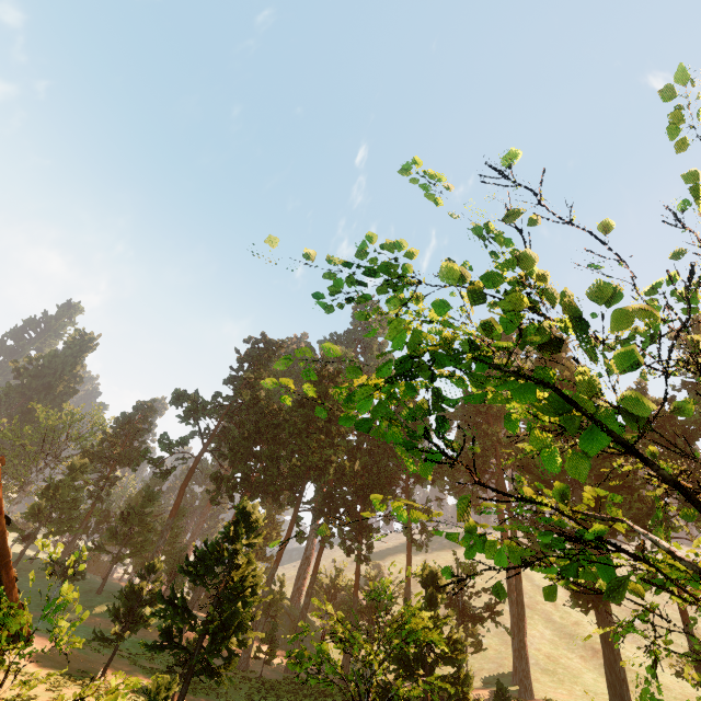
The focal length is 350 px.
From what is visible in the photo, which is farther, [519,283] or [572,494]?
[572,494]

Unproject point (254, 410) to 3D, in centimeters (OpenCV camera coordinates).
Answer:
(-1312, 817, 4797)

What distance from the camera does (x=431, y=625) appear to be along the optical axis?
1293cm

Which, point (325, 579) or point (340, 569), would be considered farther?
point (325, 579)

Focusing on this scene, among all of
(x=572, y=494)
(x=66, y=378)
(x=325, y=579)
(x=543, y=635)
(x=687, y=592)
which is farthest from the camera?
(x=66, y=378)

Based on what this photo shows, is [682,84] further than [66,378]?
No

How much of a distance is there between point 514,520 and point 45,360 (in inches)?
3570

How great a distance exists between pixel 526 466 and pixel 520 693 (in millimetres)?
16640

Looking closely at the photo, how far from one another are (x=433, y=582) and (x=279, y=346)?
4017cm

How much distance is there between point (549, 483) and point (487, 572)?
40.1m

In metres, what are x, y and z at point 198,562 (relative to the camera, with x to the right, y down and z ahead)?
(-6.38, 8.91, 14.74)

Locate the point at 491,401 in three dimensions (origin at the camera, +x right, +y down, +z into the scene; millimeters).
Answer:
(1667, 603, 4152)

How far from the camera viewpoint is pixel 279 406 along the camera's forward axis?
145ft

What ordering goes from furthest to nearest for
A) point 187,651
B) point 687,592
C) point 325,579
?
point 325,579, point 187,651, point 687,592

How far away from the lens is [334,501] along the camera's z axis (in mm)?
35938

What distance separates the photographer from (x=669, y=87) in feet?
10.3

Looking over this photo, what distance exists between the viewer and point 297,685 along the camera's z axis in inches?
1053

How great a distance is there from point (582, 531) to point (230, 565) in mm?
16808

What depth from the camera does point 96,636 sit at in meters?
21.3

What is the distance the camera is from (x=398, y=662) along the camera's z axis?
16328 millimetres

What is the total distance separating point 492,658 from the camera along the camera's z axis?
36.3m

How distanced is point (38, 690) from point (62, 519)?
109 feet

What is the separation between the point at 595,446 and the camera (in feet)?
12.7
